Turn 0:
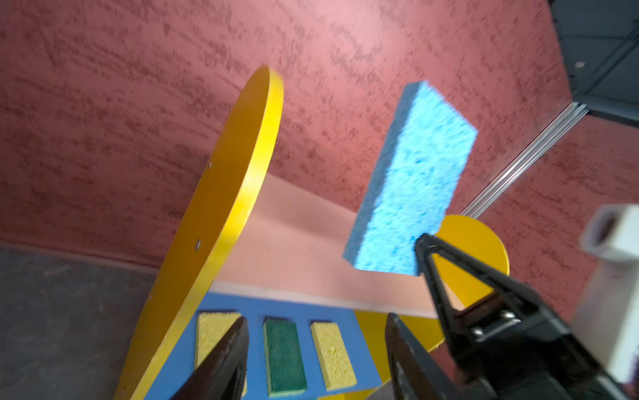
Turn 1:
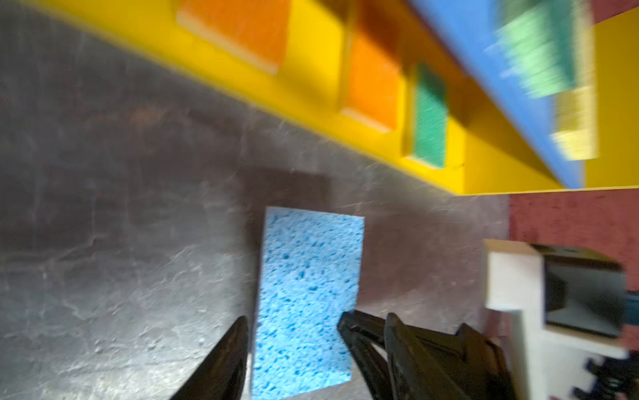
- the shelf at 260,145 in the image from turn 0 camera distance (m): 0.14
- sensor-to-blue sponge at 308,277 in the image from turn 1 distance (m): 0.16
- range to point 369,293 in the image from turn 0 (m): 0.27
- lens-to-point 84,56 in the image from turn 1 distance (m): 0.13
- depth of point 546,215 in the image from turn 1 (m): 0.55
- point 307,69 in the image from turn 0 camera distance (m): 0.41
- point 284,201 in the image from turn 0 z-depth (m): 0.32
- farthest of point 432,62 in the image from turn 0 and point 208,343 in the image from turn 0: point 432,62 in the image from turn 0
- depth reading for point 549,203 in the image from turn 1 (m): 0.55
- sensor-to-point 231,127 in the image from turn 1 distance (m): 0.17
